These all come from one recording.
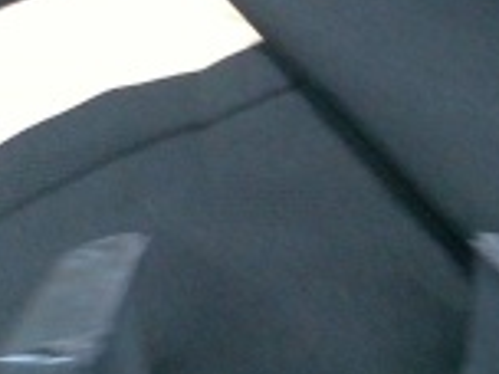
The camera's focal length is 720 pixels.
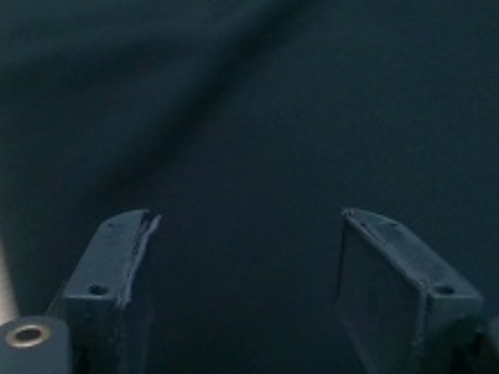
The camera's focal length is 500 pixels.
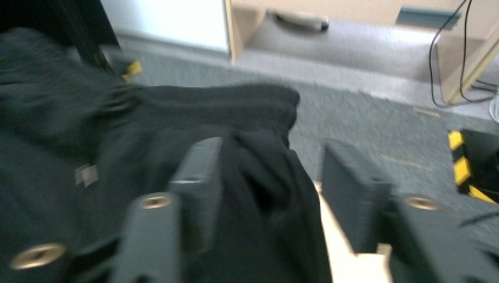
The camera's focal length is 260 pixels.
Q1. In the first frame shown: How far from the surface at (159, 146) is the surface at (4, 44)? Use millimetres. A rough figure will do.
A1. 53 millimeters.

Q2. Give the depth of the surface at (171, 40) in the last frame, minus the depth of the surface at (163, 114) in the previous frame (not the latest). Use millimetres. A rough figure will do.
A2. 1369 millimeters.

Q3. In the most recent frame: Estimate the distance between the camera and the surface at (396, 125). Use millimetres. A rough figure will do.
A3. 1118 millimeters.

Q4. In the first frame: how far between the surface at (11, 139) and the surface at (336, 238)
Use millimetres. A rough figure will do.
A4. 66 millimeters.

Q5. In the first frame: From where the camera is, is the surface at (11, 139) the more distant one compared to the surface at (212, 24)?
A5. No.

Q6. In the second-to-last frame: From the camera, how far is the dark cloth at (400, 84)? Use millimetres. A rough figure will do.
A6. 222 millimeters.

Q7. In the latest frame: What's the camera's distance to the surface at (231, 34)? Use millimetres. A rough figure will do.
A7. 1363 millimeters.

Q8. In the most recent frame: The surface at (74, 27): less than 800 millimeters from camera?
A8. No.

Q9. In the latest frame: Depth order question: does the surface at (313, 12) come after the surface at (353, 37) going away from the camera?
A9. No.

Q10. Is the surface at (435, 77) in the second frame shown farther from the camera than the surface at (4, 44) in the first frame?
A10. Yes.

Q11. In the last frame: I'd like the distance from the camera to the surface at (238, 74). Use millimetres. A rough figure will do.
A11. 1380 millimeters.

